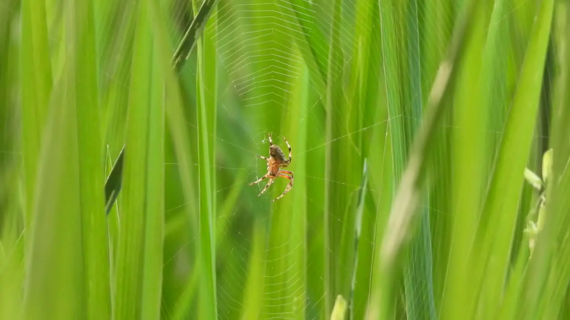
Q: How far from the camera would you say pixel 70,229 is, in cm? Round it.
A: 8 centimeters.
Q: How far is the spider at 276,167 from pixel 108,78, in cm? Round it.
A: 6 centimeters.
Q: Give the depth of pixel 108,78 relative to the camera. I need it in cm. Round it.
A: 10 centimeters.
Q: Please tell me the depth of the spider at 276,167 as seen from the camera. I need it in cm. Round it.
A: 15 centimeters.
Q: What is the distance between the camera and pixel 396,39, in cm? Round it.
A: 10 centimeters.
